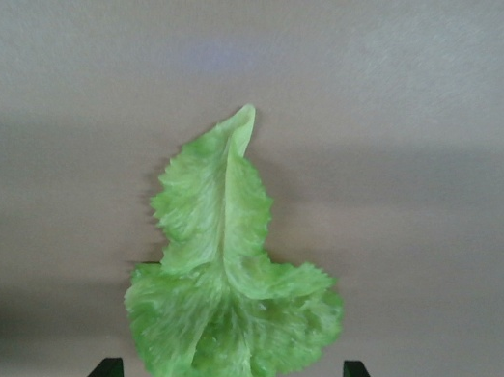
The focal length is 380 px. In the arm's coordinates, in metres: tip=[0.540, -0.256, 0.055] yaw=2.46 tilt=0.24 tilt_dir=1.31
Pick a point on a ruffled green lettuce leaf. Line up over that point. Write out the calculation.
Ruffled green lettuce leaf: at (225, 290)
Going straight down, the gripper lands at: (231, 308)
Offset right in the image ≈ -0.003 m
Offset up in the image ≈ 0.012 m
Image right, in the arm's axes = (cos(yaw), sin(yaw)) = (cos(2.46), sin(2.46)) = (-0.777, 0.630)
Image up, in the arm's axes = (-sin(yaw), cos(yaw)) = (-0.630, -0.777)
Move = offset right × image right + offset up × image up = -0.003 × (-0.777, 0.630) + 0.012 × (-0.630, -0.777) = (-0.005, -0.011) m
New position = tip + move = (0.540, -0.256) + (-0.005, -0.011) = (0.535, -0.267) m
Distance to move = √((-0.005)² + (-0.011)²) = 0.012 m
Lined up already (within 0.02 m)? 0.012 < 0.02, so yes
